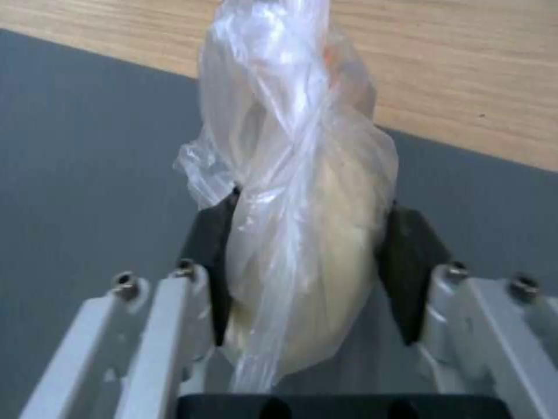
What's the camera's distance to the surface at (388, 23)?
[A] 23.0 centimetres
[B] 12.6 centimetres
A
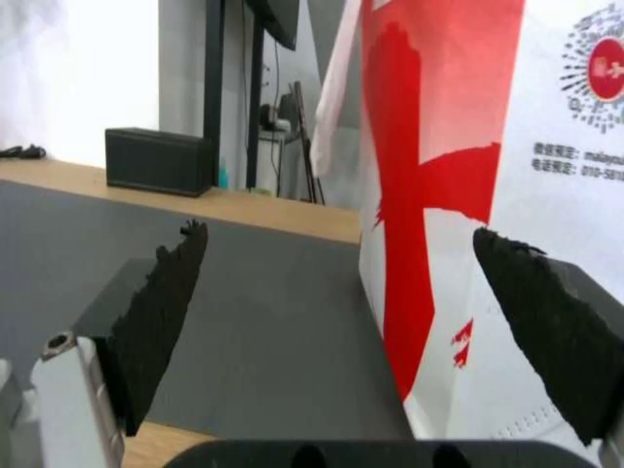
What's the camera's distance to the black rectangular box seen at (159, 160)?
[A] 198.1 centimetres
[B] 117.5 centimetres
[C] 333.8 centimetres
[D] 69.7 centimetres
D
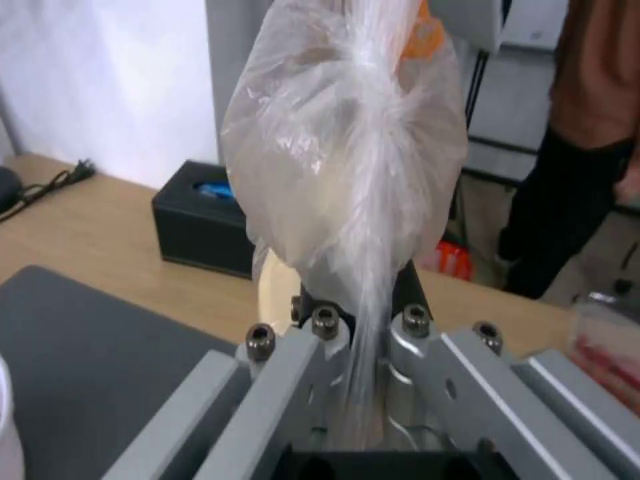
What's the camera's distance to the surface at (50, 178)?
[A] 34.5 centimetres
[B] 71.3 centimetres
B
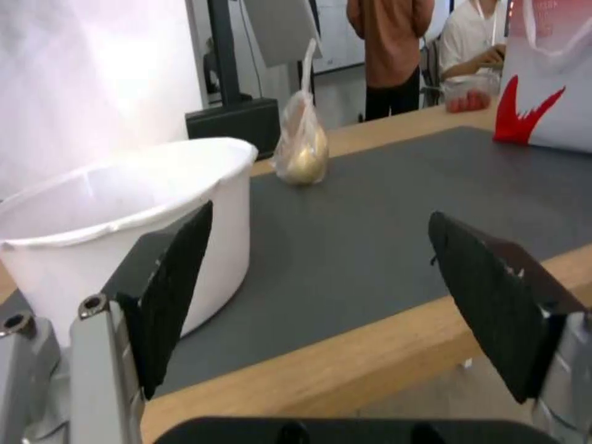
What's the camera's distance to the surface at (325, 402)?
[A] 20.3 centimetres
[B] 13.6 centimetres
A
